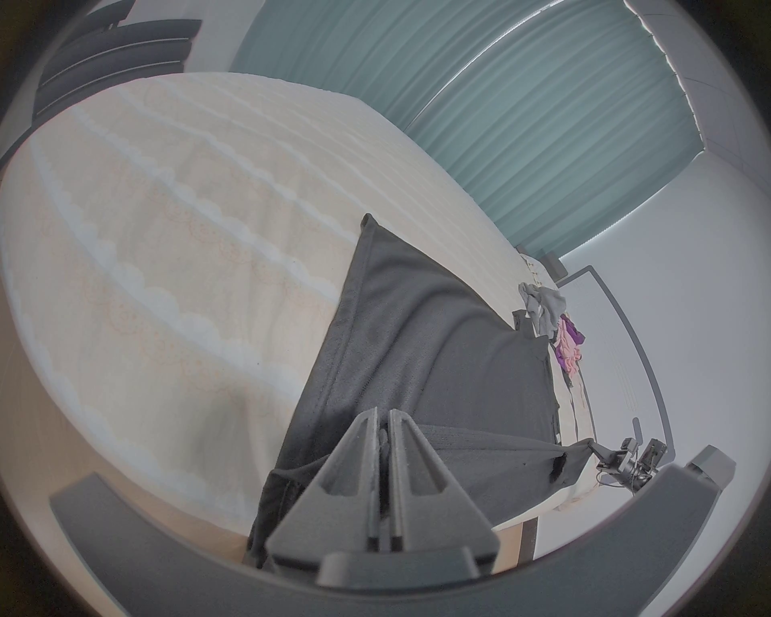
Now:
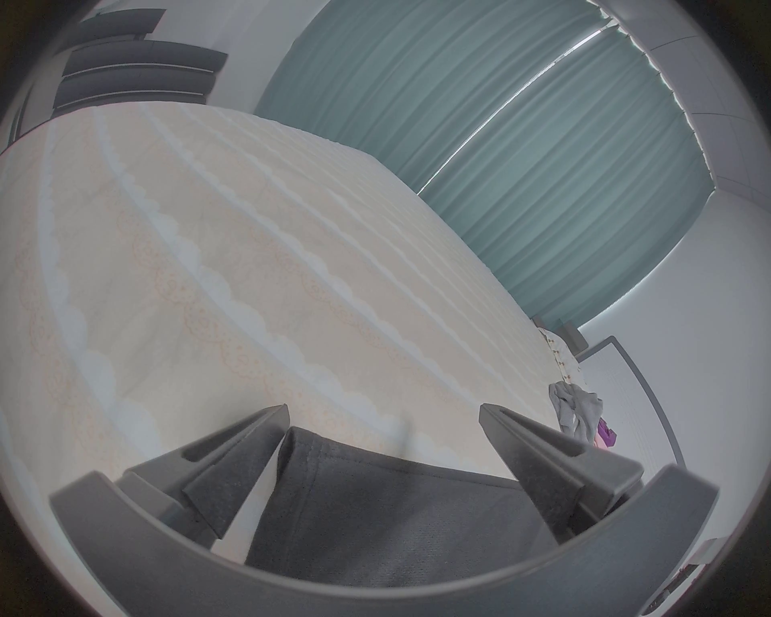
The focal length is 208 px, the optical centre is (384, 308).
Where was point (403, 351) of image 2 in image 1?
[403, 213]
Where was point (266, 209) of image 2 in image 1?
[320, 143]
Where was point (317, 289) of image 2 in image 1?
[358, 180]
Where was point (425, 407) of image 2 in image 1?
[417, 237]
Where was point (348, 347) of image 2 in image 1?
[377, 203]
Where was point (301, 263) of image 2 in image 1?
[347, 169]
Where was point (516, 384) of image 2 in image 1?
[483, 263]
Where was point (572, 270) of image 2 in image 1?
[553, 203]
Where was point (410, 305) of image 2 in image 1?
[405, 197]
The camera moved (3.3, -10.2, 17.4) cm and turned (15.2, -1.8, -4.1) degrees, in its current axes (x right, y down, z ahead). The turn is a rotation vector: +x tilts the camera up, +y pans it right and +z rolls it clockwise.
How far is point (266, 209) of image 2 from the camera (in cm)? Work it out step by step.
Same point in image 1: (320, 143)
Lens distortion: too large to triangulate
Depth ~ 17.1 cm
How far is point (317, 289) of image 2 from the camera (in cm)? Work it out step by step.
Same point in image 1: (358, 180)
Lens distortion: too large to triangulate
Depth ~ 15.8 cm
